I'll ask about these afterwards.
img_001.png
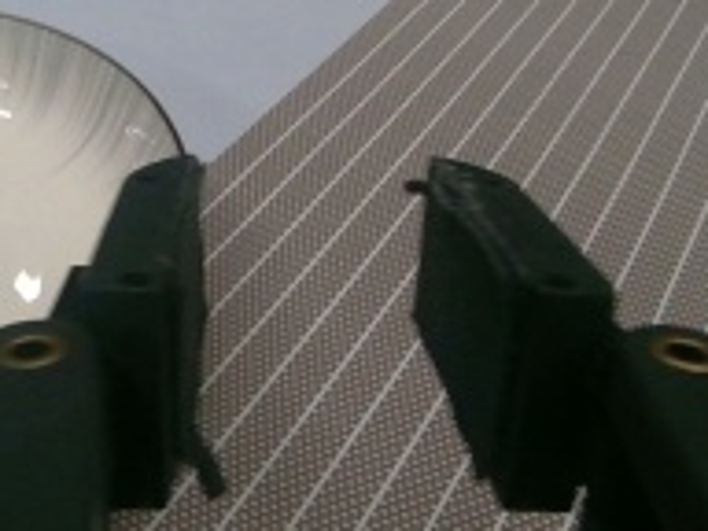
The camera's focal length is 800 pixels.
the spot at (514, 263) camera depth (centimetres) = 8.0
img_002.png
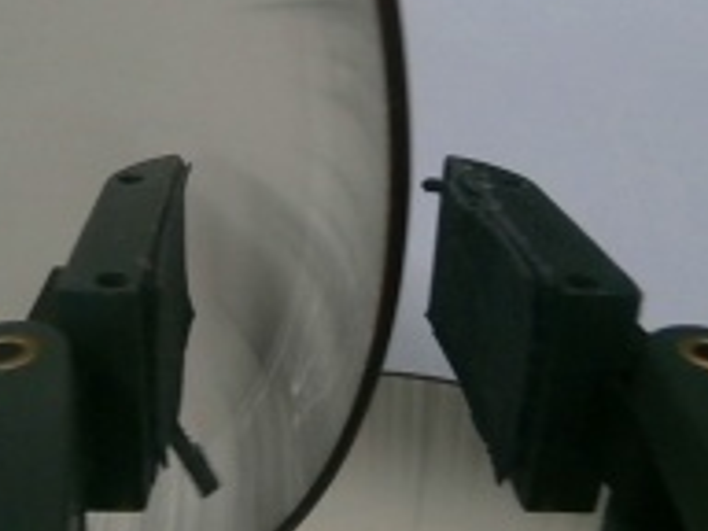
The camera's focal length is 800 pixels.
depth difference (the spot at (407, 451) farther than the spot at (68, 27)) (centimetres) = 4.1
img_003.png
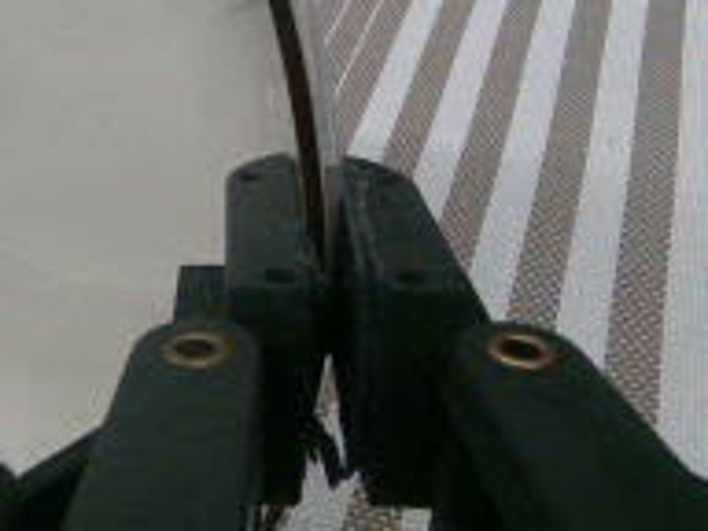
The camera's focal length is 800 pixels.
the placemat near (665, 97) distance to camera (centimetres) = 24.0
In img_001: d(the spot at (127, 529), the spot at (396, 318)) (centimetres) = 8.9
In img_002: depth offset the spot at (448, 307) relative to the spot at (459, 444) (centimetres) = -6.8
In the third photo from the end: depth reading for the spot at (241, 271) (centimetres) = 23.1
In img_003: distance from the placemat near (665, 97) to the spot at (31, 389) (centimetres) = 18.9
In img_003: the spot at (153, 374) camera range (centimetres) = 6.7
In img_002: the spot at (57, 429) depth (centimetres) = 6.0
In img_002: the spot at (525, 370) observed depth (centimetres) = 7.9
